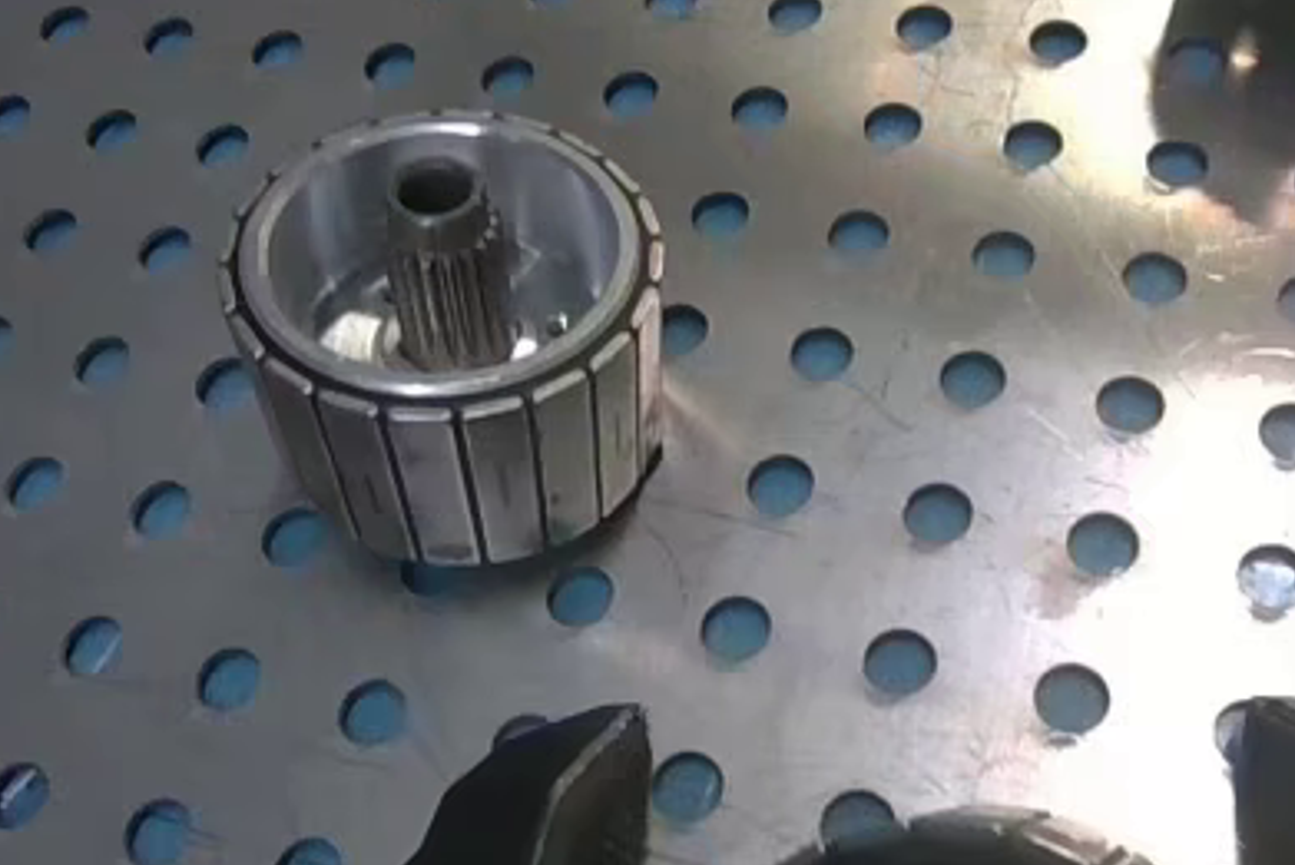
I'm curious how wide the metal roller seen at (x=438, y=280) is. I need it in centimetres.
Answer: about 3.6 centimetres
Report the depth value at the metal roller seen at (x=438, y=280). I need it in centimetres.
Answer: about 11.3 centimetres
